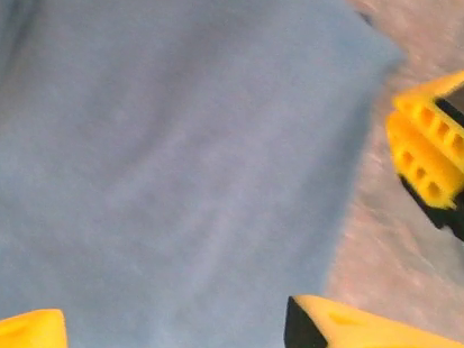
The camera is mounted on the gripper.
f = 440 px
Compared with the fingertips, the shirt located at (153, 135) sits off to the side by 1 centimetre left.
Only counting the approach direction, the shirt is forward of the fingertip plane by 13 centimetres.
